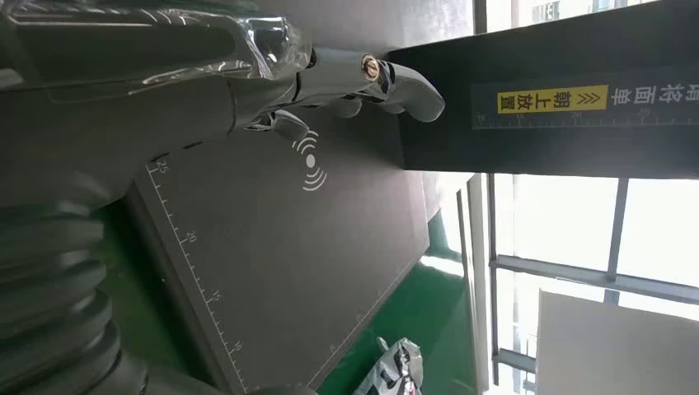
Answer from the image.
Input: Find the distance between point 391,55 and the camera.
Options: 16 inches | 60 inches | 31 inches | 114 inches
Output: 16 inches
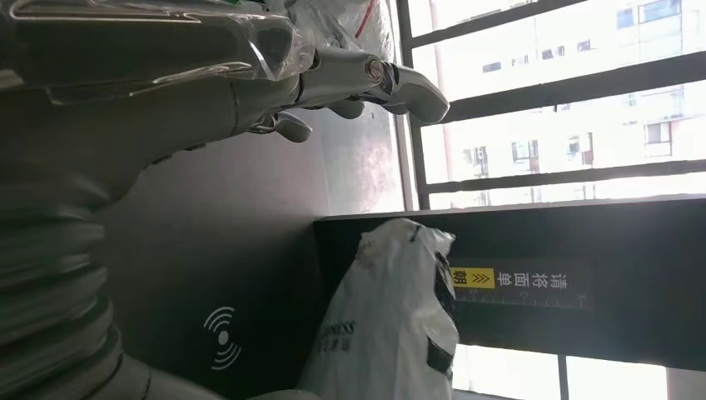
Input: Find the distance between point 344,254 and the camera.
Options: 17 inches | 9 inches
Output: 17 inches
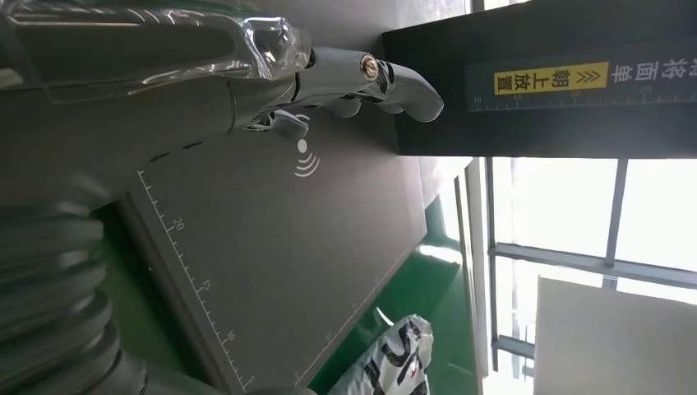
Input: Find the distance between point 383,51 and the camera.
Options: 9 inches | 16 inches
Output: 16 inches
